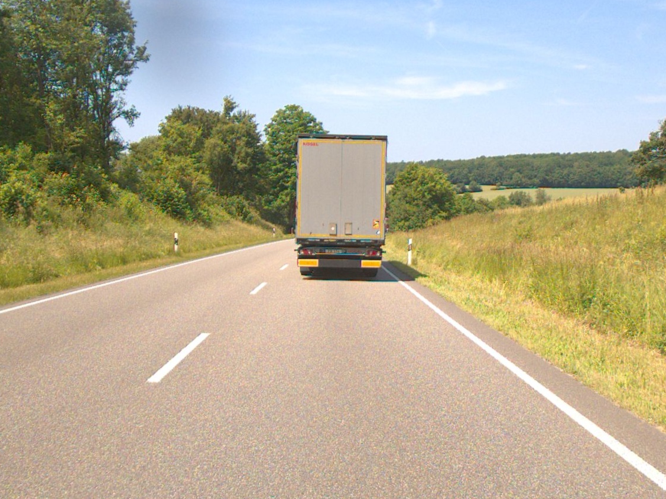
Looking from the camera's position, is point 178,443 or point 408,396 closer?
point 178,443

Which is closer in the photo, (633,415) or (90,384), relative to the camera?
(633,415)

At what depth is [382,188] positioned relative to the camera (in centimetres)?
2576

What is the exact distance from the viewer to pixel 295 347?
39.1ft

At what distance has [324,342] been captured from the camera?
12.5m

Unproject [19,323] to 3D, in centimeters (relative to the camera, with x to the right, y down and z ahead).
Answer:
(-469, 106, 1439)

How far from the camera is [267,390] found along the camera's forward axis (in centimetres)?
887

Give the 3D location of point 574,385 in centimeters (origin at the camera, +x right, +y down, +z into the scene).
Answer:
(236, 127, 933)

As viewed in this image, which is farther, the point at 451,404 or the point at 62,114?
the point at 62,114

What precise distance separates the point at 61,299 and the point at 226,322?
5.42 meters

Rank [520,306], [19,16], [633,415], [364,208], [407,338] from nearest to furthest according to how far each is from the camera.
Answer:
[633,415] < [407,338] < [520,306] < [364,208] < [19,16]

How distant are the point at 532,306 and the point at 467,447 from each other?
1288cm

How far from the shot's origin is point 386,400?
843 cm

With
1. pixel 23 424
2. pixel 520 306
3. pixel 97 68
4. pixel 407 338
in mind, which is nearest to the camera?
pixel 23 424

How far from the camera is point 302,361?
1075 cm

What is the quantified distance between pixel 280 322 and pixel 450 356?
14.3 ft

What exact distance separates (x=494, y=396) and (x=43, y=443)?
400cm

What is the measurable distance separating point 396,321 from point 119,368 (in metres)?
6.17

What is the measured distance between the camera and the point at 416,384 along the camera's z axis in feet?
30.7

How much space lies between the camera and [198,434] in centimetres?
706

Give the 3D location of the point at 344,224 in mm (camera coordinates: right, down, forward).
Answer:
(302, -648, 26074)

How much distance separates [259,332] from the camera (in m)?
13.6

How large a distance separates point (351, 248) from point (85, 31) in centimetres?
3846
